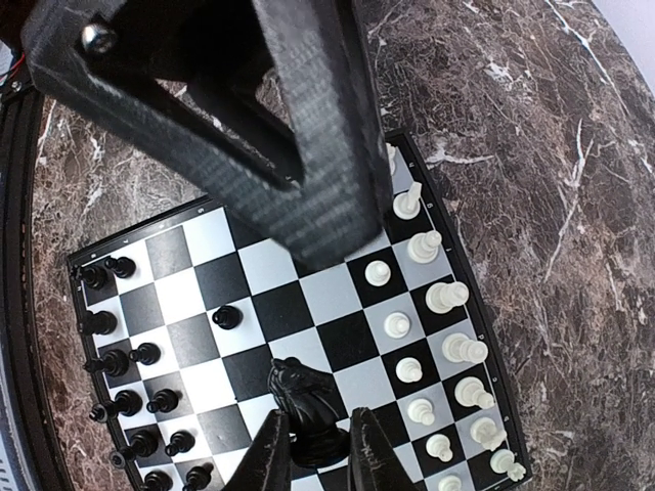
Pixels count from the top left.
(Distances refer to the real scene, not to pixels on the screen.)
Operator: Say how far pixel (129, 421) is from pixel (294, 164). Reply in plain English.
Robot: About 22 centimeters, straight-line.
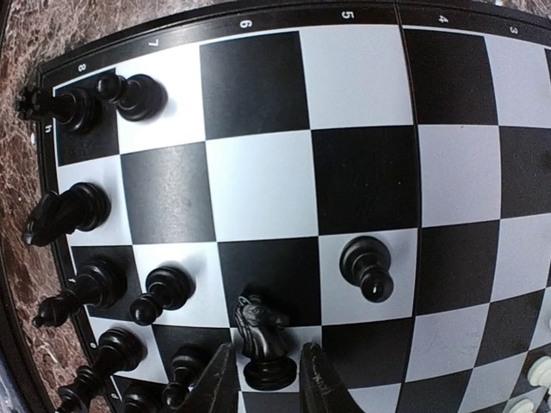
Operator: Say how far pixel (320, 79) is from pixel (240, 140). Reply in plain English.
Robot: About 3 centimeters, straight-line.
